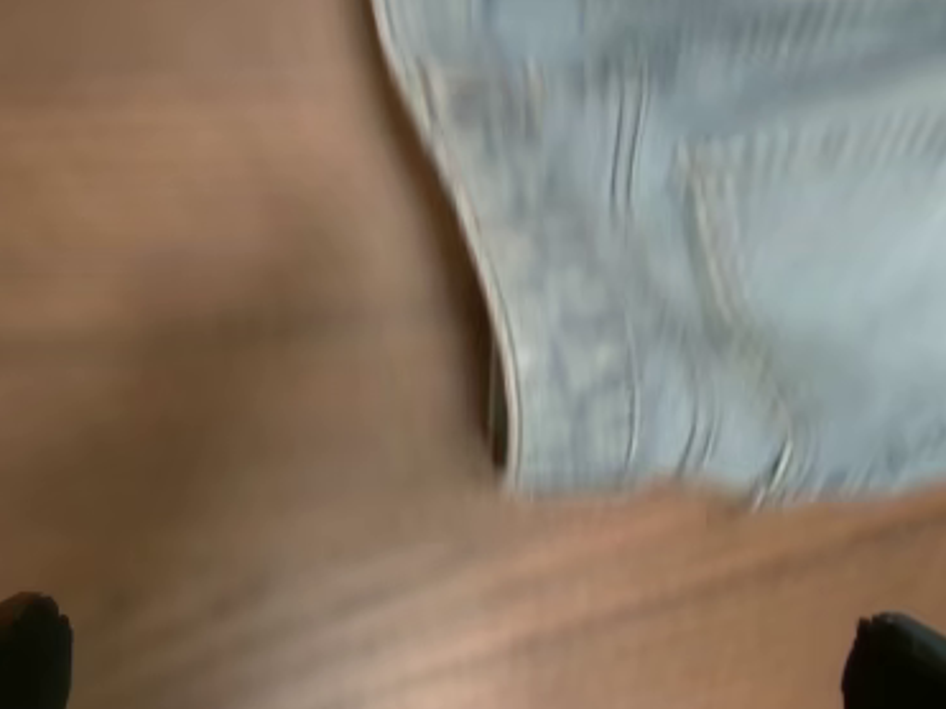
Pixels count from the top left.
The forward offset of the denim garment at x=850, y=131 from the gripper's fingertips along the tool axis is 23 cm.
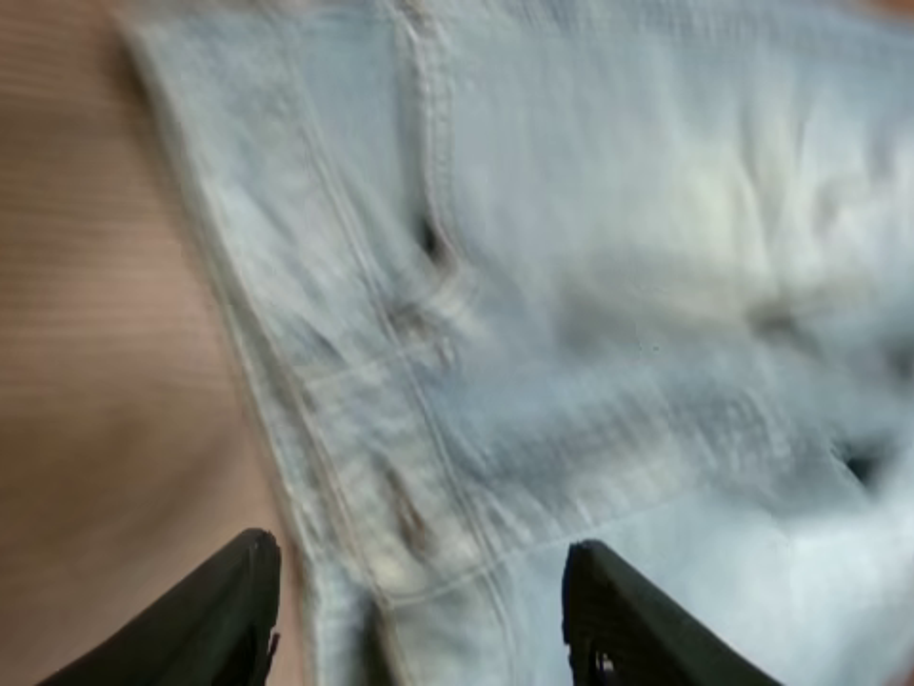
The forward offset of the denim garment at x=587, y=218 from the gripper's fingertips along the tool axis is 20 cm.
